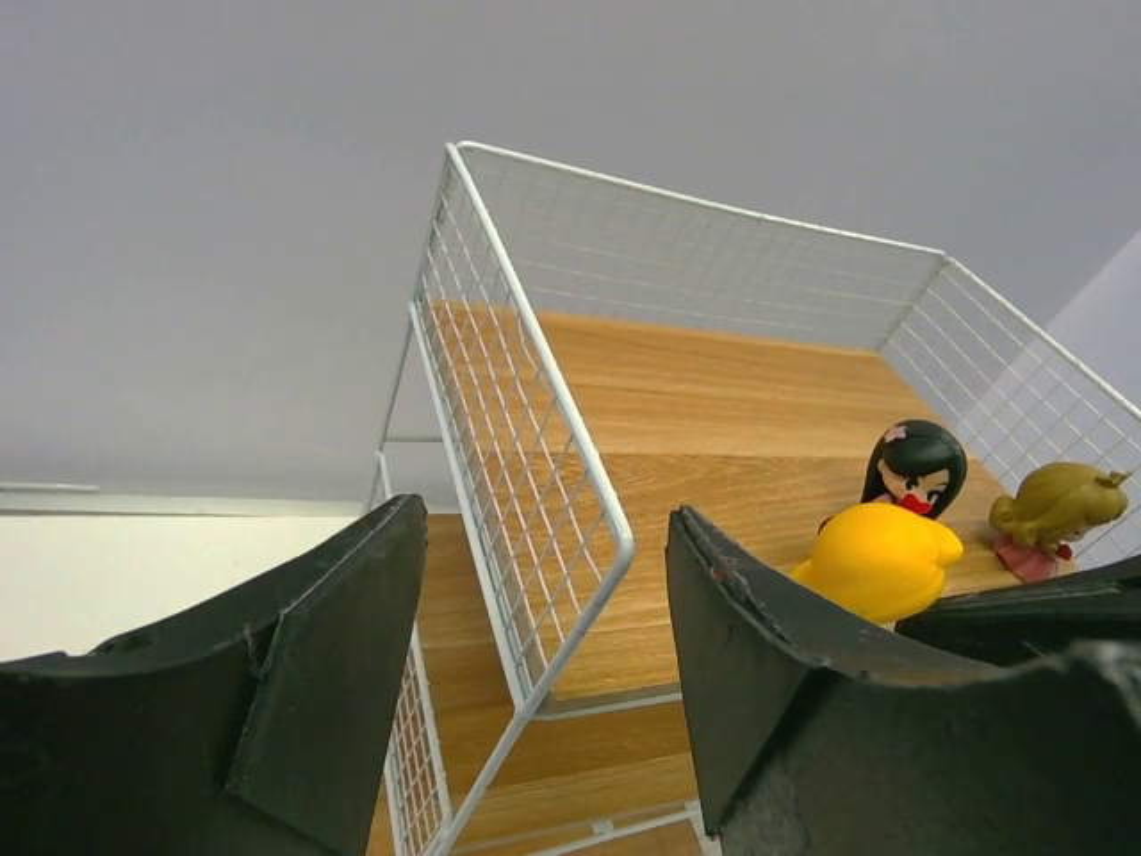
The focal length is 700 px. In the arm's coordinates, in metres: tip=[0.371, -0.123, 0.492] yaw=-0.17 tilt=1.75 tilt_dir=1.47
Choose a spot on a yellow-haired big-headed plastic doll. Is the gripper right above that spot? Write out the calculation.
Yellow-haired big-headed plastic doll: at (1063, 498)
Where the gripper would land: (464, 677)
Offset right in the picture: about 0.230 m
Offset up in the picture: about 0.106 m
Picture right, in the arm's axes = (cos(yaw), sin(yaw)) = (cos(-0.17), sin(-0.17)) = (0.986, -0.169)
Picture up, in the arm's axes = (-sin(yaw), cos(yaw)) = (0.169, 0.986)
Move = offset right * picture right + offset up * picture up = 0.230 * (0.986, -0.169) + 0.106 * (0.169, 0.986) = (0.245, 0.066) m
Target = tip + move = (0.371, -0.123) + (0.245, 0.066) = (0.616, -0.057) m
Length of the move = sqrt(0.245^2 + 0.066^2) = 0.254 m
Lined up (within 0.02 m)? 0.254 >= 0.02, so no
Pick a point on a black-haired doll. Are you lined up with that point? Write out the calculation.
Black-haired doll: at (917, 468)
Where the gripper would land: (464, 677)
Offset right in the picture: about 0.147 m
Offset up in the picture: about 0.089 m
Picture right, in the arm's axes = (cos(yaw), sin(yaw)) = (cos(-0.17), sin(-0.17)) = (0.986, -0.169)
Picture up, in the arm's axes = (-sin(yaw), cos(yaw)) = (0.169, 0.986)
Move = offset right * picture right + offset up * picture up = 0.147 * (0.986, -0.169) + 0.089 * (0.169, 0.986) = (0.160, 0.063) m
Target = tip + move = (0.371, -0.123) + (0.160, 0.063) = (0.531, -0.060) m
Length of the move = sqrt(0.160^2 + 0.063^2) = 0.172 m
Lined up (within 0.02 m)? 0.172 >= 0.02, so no
